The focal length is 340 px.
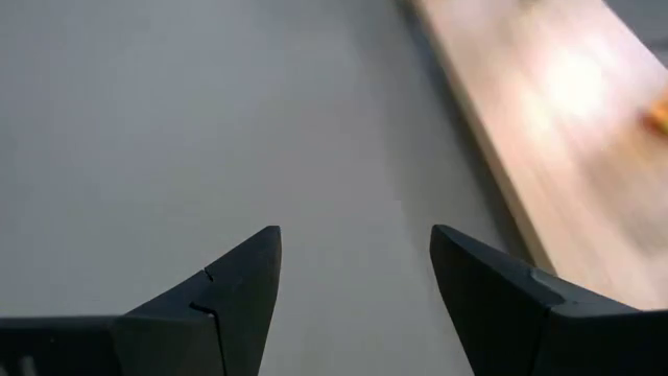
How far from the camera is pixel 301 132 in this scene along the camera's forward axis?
0.271 m

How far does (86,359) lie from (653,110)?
0.347 meters

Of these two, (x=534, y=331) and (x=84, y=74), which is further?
(x=84, y=74)

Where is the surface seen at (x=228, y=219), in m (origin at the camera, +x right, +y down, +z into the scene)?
(-0.070, 0.021, 0.227)

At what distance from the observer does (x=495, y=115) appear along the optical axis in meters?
0.242

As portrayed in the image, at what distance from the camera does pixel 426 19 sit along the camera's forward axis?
299mm

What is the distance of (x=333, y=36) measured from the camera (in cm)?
33.6

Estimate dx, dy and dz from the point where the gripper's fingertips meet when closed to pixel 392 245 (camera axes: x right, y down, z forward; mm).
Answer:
(31, 21, 123)

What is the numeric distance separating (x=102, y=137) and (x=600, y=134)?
36.5cm

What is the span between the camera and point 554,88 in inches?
10.38

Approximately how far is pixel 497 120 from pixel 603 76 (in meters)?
0.122

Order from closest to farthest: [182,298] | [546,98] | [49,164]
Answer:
1. [182,298]
2. [49,164]
3. [546,98]

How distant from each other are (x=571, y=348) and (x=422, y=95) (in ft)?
0.915

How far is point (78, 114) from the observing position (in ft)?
0.834

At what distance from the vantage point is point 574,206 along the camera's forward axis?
21.0 cm

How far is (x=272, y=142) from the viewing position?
263 mm

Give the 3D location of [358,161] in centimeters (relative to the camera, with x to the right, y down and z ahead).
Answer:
(2.1, -2.1, 26.4)

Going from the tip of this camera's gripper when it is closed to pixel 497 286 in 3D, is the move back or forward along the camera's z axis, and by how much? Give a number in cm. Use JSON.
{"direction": "back", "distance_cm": 3.5}

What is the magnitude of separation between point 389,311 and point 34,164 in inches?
10.17

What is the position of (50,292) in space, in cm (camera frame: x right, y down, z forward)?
(-16.1, 6.0, 19.2)

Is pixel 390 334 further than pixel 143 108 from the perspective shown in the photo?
No

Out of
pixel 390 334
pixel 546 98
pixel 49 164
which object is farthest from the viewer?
pixel 546 98

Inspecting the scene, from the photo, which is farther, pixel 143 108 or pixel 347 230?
pixel 143 108

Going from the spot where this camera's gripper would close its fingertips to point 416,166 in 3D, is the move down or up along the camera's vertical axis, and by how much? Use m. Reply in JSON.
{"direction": "up", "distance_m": 0.035}

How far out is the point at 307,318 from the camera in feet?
0.664

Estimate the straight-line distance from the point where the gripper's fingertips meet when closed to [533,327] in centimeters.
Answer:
5.4

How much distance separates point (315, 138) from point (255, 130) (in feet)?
0.158
